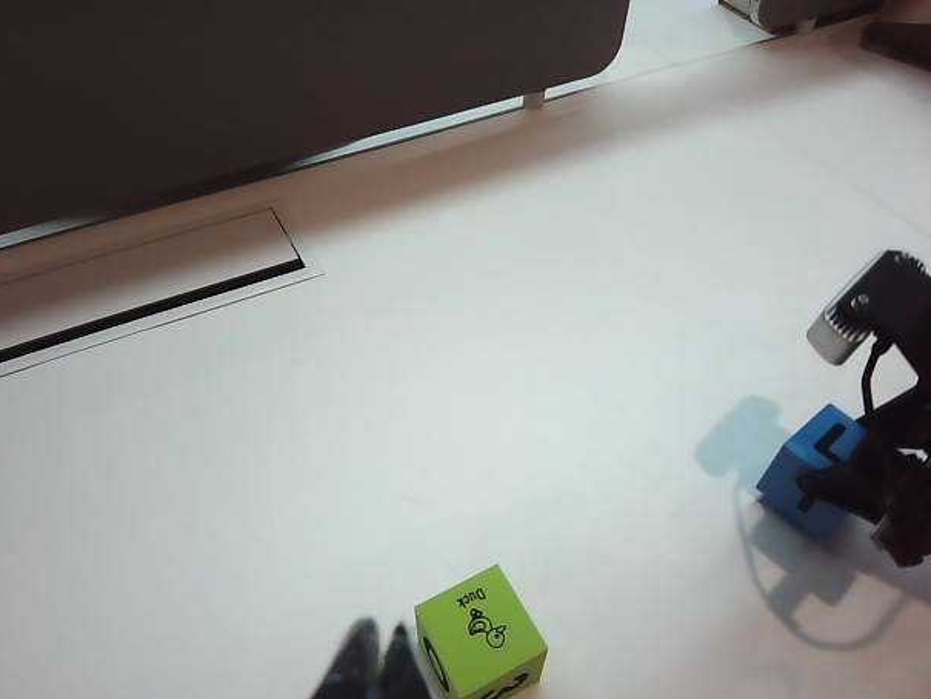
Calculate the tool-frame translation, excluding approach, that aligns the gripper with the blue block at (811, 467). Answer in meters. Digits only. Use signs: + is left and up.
-0.219, -0.171
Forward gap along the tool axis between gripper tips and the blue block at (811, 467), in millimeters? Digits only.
273
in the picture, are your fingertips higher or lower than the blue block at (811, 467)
lower
